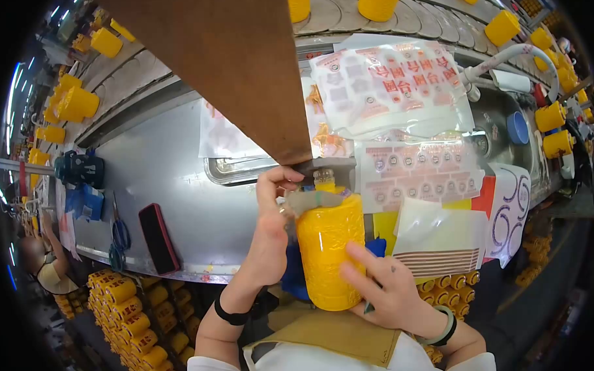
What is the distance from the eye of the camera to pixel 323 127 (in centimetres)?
35.7

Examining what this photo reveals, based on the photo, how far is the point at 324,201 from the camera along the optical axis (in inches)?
8.42

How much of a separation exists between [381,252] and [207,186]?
357mm

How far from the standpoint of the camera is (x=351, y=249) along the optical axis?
0.678 feet

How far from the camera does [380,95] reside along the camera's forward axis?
33.3cm

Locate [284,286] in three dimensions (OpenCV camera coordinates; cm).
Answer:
(-2.4, 18.1, 32.6)

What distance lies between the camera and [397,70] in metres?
0.334

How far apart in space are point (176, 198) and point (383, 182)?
0.429m

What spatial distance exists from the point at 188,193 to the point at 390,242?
0.418 meters

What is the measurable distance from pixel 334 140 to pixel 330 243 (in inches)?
8.08

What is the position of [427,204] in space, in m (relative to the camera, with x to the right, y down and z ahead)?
(0.236, 0.037, 0.309)

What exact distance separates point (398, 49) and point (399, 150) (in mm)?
237

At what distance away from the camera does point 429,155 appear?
1.082ft

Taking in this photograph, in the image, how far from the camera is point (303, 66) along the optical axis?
36.7 cm

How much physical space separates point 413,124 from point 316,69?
22.6cm

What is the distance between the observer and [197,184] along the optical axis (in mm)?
384

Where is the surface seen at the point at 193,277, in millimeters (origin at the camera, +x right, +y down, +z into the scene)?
(-234, 208, 374)

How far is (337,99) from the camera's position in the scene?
1.142ft
